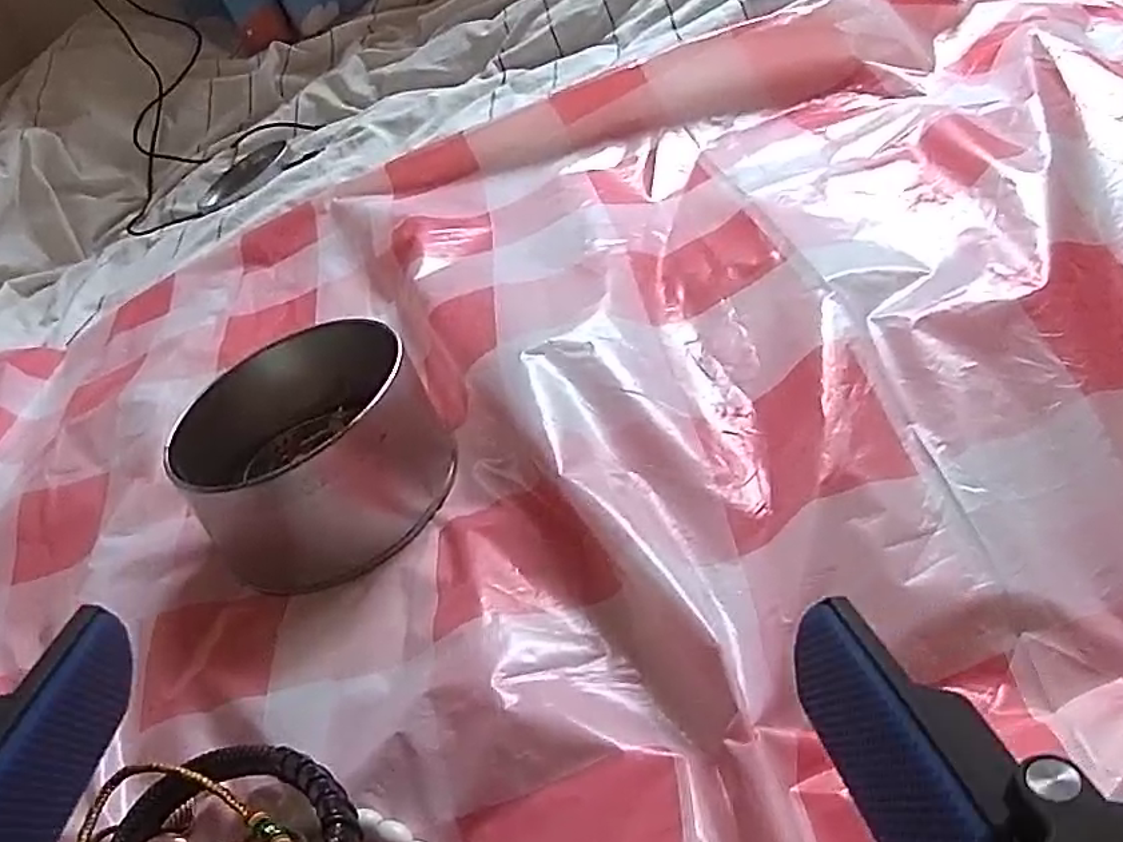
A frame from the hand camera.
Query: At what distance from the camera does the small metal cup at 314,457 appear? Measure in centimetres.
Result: 25.1 centimetres
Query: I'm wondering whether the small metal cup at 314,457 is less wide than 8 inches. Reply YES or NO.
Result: YES
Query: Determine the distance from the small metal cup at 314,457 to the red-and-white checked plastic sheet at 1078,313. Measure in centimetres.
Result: 24.2 centimetres
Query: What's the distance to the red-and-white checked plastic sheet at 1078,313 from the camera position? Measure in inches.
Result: 7.8 inches
